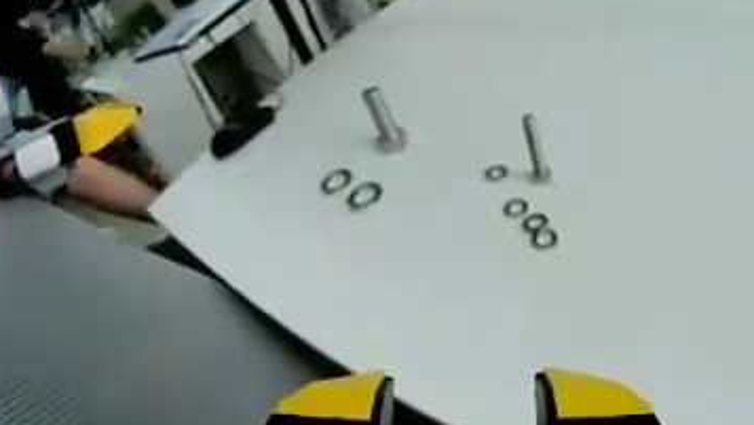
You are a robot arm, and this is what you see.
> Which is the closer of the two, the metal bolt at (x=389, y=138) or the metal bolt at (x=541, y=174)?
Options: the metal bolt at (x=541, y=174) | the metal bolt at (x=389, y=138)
the metal bolt at (x=541, y=174)
